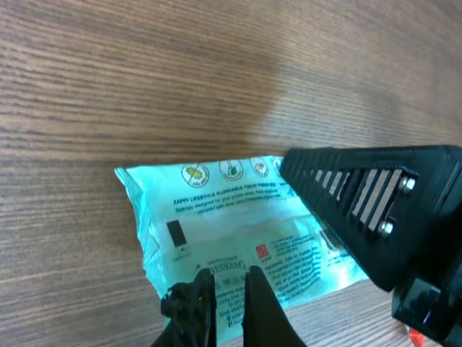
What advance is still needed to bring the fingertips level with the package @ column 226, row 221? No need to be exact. 5cm
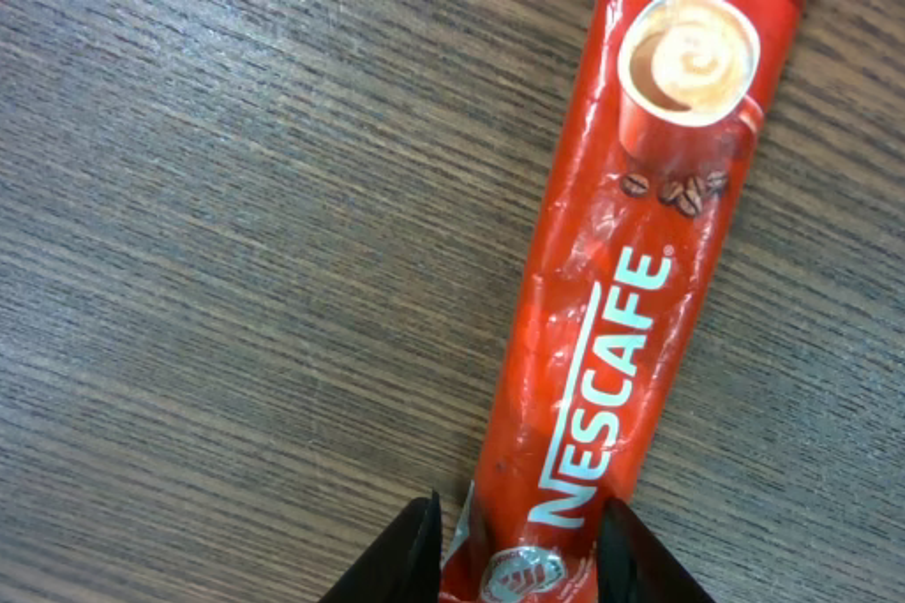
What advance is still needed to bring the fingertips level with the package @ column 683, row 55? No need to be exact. 1cm
